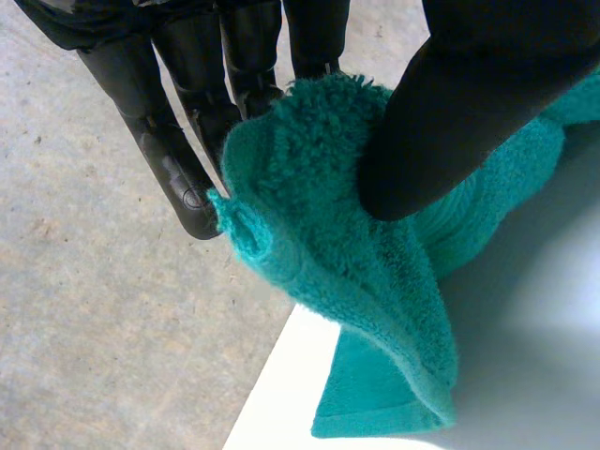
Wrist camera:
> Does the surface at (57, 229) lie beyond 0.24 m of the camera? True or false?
True
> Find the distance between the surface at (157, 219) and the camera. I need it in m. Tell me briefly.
Roughly 0.605 m.
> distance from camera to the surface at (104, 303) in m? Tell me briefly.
That's 0.569 m.
